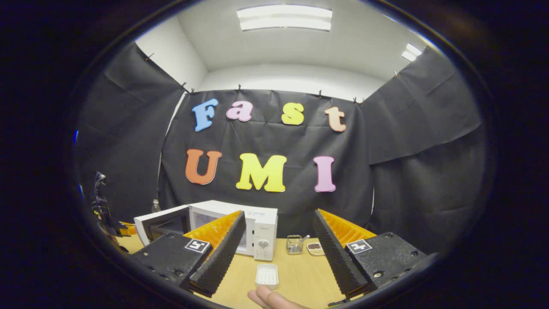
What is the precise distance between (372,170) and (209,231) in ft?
4.04

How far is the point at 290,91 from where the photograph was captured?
121.6 centimetres

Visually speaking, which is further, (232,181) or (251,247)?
(232,181)

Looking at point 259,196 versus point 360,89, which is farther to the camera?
point 360,89

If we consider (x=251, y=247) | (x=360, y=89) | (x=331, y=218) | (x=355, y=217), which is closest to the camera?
(x=331, y=218)

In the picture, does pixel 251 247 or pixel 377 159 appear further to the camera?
pixel 377 159

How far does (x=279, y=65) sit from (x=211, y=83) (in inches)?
48.31

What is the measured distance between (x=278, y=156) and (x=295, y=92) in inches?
30.34

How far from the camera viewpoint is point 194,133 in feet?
3.40

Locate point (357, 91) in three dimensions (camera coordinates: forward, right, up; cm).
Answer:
(162.8, 127.4, 116.6)

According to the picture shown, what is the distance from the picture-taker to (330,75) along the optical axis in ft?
5.76

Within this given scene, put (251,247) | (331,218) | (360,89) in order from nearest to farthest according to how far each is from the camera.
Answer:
(331,218) < (251,247) < (360,89)

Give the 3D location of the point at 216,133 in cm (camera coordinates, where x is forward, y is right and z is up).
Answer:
(104.7, -49.5, 21.9)

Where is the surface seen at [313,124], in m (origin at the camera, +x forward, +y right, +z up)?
(1.110, 0.322, 0.317)

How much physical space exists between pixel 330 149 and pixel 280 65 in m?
2.00

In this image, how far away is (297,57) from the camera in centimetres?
176.5

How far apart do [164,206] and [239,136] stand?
0.91 metres

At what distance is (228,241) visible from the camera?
85mm

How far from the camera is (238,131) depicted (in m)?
1.08

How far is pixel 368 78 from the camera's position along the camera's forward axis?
1.74 m

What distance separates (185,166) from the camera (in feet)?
3.11

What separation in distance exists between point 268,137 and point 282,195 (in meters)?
0.52

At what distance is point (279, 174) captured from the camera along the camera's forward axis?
0.99m
